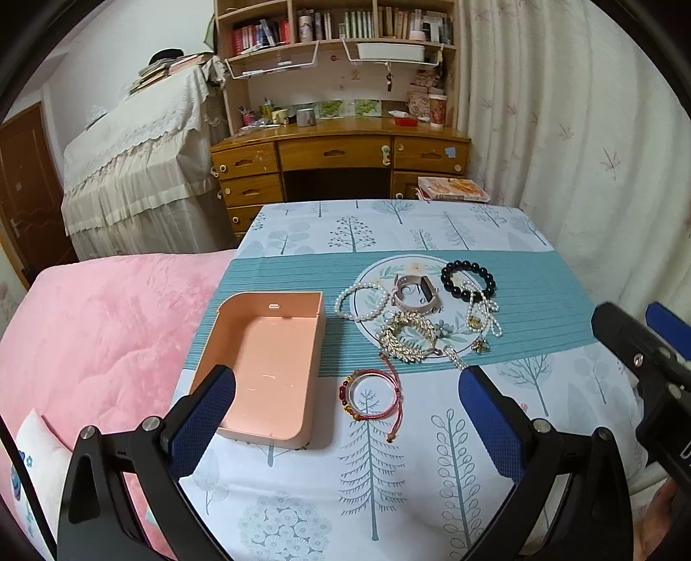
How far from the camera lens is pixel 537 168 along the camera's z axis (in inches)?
21.32

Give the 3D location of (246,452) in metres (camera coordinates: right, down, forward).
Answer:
(-0.101, 0.166, 0.227)

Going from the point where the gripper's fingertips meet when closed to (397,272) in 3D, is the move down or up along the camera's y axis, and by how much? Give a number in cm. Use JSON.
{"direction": "up", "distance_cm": 6.7}

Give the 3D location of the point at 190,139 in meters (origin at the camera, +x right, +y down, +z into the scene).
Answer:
(-0.752, -0.752, 0.979)

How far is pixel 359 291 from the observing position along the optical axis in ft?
1.265

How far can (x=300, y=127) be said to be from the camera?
1101mm

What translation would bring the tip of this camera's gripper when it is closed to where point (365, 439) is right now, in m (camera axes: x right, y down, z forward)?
(0.022, 0.112, 0.106)

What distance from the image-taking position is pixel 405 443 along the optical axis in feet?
0.753

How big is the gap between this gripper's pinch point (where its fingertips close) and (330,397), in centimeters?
16.2

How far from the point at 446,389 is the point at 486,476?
0.367ft

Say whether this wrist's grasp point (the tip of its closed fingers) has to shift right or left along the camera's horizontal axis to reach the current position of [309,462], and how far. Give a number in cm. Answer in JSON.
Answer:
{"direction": "left", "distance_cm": 3.4}

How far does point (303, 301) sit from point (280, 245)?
195 mm

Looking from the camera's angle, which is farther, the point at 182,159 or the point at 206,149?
the point at 206,149

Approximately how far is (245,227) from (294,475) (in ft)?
4.318

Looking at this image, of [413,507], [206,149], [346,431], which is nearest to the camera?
[413,507]

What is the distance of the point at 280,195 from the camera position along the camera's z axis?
118.2 cm

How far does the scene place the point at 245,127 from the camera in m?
1.185

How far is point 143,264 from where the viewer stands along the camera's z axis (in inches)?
27.22

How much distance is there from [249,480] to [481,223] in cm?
60.6

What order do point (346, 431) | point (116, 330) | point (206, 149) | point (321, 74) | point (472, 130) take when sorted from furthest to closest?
point (321, 74)
point (206, 149)
point (472, 130)
point (116, 330)
point (346, 431)

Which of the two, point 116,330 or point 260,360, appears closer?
point 260,360

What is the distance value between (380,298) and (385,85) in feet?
4.768

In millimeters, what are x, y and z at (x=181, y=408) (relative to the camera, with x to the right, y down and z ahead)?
(-56, 40, 72)

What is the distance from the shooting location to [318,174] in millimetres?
1116

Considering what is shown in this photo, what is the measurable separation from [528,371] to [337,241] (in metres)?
0.379

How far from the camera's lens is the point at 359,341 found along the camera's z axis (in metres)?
0.323

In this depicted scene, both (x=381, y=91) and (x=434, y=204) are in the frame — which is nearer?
(x=434, y=204)
